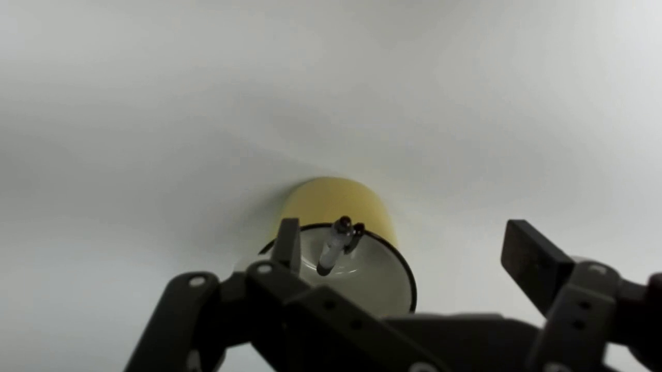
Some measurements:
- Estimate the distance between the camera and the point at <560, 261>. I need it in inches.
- 4.9 inches
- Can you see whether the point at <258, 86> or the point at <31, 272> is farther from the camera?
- the point at <31, 272>
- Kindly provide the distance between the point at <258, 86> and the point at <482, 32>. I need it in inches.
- 5.6 inches
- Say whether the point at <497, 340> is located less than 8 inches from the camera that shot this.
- yep
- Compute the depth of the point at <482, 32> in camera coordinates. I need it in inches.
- 9.1 inches
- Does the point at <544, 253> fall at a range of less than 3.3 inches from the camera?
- nope
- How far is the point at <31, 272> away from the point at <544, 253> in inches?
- 14.8 inches
